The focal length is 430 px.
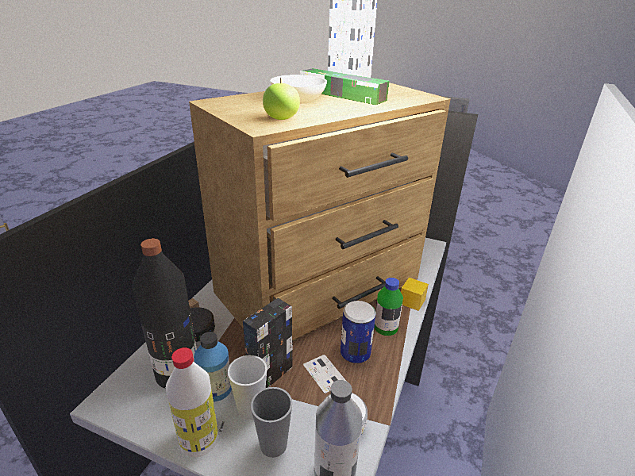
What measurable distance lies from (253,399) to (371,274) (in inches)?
16.78

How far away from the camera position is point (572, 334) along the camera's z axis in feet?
2.564

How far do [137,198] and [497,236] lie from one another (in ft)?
7.517

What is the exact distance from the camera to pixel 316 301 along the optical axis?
92.6 cm

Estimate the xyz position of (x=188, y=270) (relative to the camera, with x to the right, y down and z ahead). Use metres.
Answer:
(-0.416, 0.106, 1.385)

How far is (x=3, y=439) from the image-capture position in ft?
4.864

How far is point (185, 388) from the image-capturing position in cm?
64.7

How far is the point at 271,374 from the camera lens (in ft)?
2.757

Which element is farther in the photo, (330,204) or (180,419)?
(330,204)

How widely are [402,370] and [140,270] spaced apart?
0.553 metres

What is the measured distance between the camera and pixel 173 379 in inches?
25.63

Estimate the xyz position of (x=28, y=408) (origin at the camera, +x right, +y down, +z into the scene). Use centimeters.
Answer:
(-63.4, 37.5, 94.0)

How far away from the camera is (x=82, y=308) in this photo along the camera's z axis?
101.7 cm

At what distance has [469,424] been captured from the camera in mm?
1576

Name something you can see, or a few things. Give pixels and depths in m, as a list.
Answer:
- bottle (388,308): 0.938 m
- box (352,86): 0.874 m

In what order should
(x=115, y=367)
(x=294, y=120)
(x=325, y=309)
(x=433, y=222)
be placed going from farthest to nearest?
1. (x=433, y=222)
2. (x=115, y=367)
3. (x=325, y=309)
4. (x=294, y=120)

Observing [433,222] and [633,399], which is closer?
[633,399]

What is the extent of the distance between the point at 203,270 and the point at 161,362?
68.3 cm
